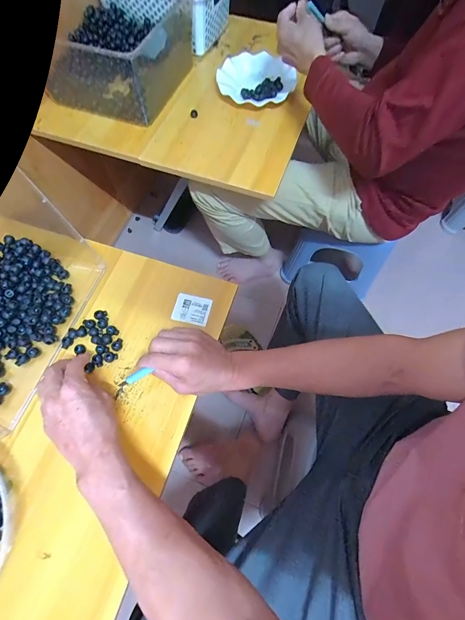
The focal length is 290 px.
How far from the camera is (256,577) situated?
420 mm

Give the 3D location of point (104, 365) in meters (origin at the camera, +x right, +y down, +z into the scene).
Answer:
(-0.194, 0.086, 0.436)

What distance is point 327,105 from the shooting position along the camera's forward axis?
21.10 inches

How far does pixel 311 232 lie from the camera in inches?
31.57

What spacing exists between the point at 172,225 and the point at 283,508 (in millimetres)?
974

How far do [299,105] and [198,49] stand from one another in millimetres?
295

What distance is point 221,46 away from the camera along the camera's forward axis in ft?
2.49

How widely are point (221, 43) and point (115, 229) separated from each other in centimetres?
66.8

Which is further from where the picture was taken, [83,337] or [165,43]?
[165,43]

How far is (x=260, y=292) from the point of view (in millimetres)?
1028

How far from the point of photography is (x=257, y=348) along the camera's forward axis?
0.90 meters

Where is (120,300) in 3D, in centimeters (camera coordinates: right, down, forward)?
(-18.9, -1.5, 48.7)

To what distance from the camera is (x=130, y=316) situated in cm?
47.7

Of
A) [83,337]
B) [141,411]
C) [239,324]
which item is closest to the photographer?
[141,411]

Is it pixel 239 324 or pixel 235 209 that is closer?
pixel 235 209

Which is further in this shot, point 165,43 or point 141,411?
point 165,43

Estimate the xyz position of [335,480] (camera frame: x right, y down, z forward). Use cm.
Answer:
(17.2, 28.6, 47.3)

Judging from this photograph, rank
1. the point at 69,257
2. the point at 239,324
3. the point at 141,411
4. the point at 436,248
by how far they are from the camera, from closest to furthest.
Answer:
1. the point at 141,411
2. the point at 69,257
3. the point at 239,324
4. the point at 436,248

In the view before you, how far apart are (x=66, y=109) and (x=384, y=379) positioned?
85.7 centimetres

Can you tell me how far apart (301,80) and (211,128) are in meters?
0.22

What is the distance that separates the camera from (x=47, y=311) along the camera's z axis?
1.487 feet

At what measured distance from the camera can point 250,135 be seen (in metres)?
0.67

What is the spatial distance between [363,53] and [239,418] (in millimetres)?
946
